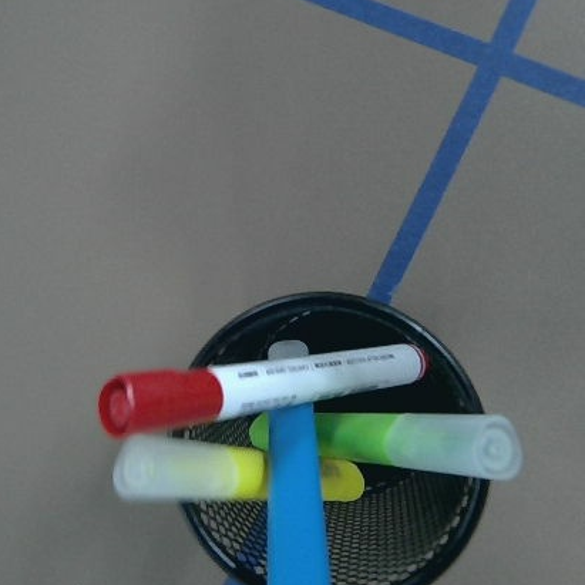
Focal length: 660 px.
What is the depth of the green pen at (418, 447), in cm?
15.9
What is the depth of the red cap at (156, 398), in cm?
15.4
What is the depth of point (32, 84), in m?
0.308
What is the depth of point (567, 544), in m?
0.257
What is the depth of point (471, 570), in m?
0.264
